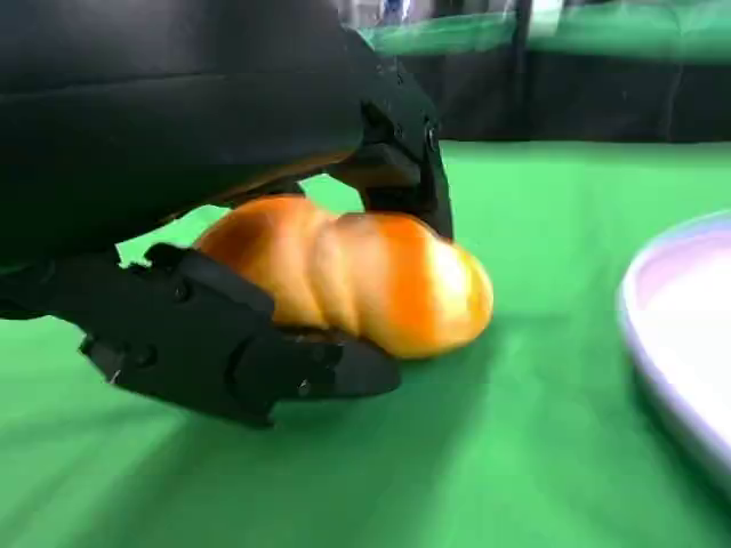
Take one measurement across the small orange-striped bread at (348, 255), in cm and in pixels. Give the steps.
Actual span: about 3.6 cm
Opposite edges: (329, 328), (361, 212)
Apparent span = sqrt((361 - 329)^2 + (328 - 212)^2) = 120 px
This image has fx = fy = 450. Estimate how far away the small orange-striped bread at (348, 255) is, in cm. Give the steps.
Distance from the camera = focal length * actual span / apparent span = 450 * 3.6 / 120 = 13.5 cm
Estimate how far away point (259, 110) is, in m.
0.072
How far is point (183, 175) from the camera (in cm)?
6.6
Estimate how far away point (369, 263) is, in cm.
13.1
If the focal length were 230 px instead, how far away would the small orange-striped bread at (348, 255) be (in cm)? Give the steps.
Distance from the camera = focal length * actual span / apparent span = 230 * 3.6 / 120 = 6.9 cm
